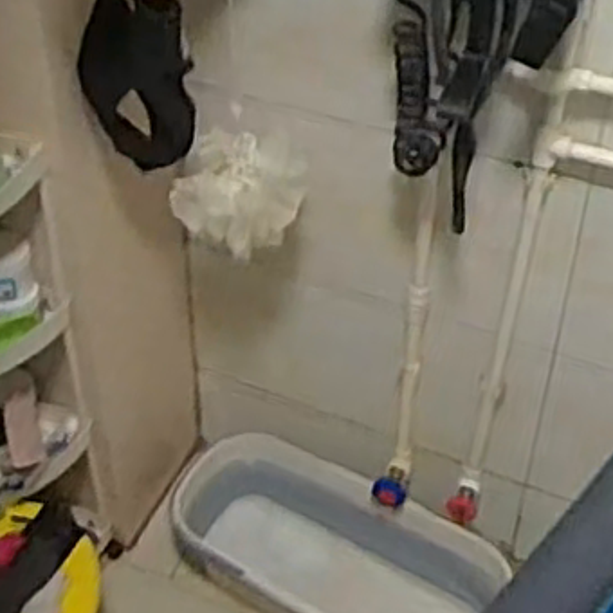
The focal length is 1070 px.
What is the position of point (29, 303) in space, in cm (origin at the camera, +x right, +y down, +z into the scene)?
(-37.5, -0.4, 143.4)

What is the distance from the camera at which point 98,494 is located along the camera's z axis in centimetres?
174.0

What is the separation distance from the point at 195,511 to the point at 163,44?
916 millimetres

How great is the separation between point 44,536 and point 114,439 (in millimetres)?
259

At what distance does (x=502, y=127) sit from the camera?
1302 mm

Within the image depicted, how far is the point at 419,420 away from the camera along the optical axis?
1.685 meters

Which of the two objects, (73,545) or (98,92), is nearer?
(98,92)

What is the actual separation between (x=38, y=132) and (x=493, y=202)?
23.05 inches

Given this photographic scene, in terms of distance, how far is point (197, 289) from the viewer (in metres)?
1.748

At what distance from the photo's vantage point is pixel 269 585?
184.5 centimetres

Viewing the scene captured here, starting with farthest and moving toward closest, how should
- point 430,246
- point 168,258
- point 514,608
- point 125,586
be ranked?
point 125,586 > point 168,258 > point 430,246 > point 514,608

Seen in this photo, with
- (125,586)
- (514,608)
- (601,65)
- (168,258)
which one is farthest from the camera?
(125,586)

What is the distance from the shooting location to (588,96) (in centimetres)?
122.3

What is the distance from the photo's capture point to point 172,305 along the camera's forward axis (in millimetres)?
1741

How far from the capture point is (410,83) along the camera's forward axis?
1.281 metres

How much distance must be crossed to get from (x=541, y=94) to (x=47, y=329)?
2.357 ft

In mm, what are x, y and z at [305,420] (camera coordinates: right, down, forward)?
(-3, 190, 1831)

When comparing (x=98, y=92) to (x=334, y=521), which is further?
(x=334, y=521)

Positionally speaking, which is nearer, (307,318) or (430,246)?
(430,246)

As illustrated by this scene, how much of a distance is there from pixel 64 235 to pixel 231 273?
1.252ft

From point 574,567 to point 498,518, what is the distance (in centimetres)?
148.9

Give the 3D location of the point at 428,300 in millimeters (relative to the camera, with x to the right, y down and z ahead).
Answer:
(173, -11, 1544)

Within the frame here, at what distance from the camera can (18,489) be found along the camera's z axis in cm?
153.2
